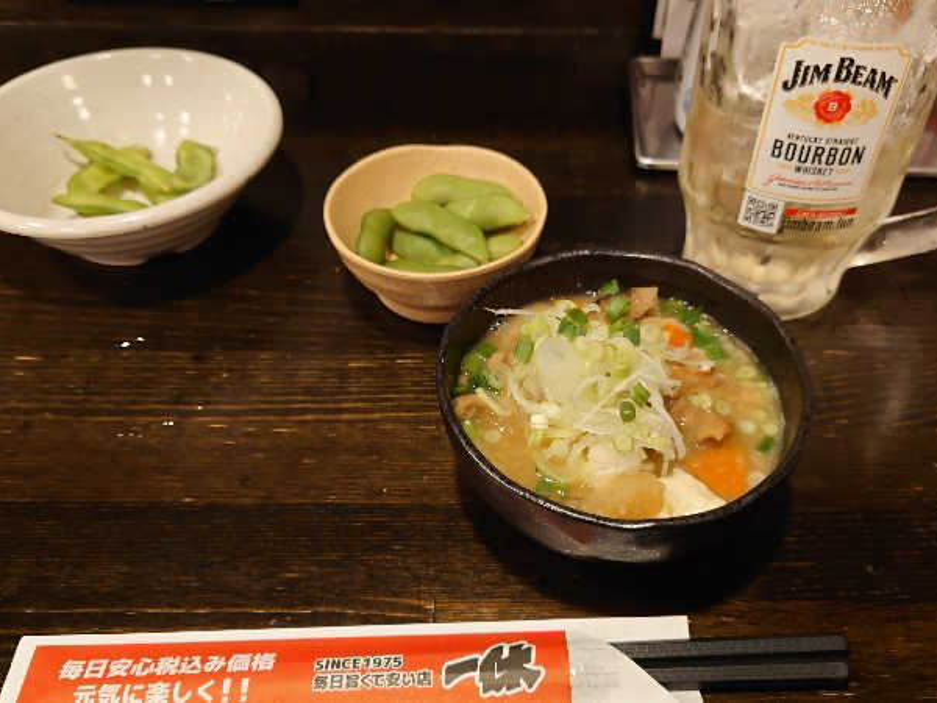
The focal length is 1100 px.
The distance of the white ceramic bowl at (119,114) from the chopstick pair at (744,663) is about 365 mm.
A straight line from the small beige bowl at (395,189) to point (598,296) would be 113 mm long.
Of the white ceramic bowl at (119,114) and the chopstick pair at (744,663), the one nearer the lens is the chopstick pair.
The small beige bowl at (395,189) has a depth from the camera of 469 mm.
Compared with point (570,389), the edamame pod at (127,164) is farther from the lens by 111 mm.
